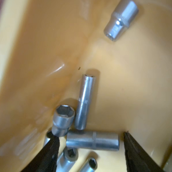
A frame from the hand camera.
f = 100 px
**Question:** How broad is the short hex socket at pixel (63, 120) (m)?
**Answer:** 0.017 metres.

